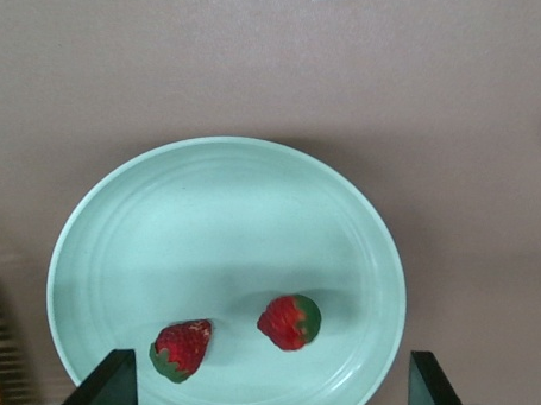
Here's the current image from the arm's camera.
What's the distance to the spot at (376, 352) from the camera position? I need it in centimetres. approx. 27.0 cm
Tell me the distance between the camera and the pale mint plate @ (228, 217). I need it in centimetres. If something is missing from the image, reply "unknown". approx. 26.5 cm
